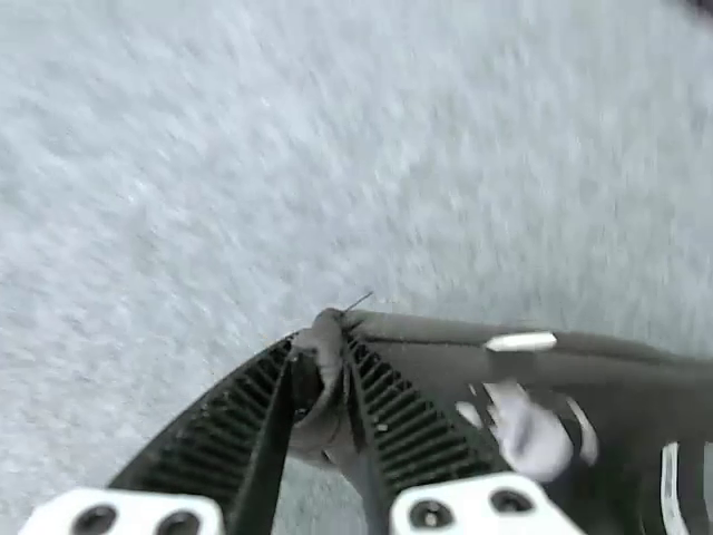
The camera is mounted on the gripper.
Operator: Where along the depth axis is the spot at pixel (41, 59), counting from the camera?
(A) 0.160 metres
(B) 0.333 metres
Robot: B
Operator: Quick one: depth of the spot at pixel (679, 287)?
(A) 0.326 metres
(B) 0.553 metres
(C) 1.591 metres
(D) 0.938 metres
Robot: A
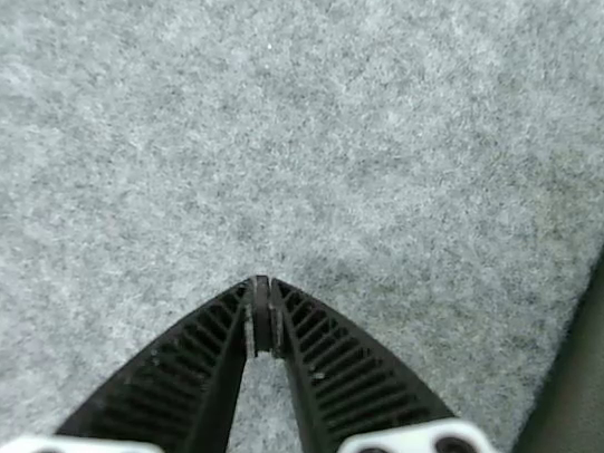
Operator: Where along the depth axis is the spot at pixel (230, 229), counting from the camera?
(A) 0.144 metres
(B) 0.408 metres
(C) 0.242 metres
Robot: A
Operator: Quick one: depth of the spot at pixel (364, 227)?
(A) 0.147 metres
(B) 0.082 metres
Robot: A
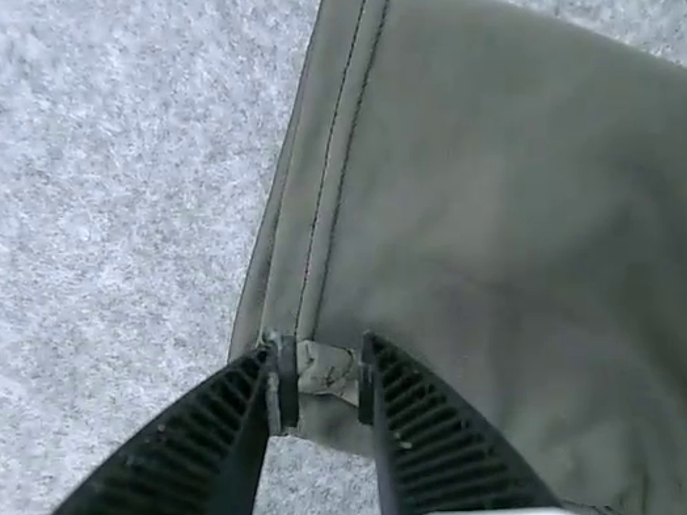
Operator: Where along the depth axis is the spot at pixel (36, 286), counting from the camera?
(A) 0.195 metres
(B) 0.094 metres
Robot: A
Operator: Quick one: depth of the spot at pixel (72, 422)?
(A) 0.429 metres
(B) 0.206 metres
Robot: B
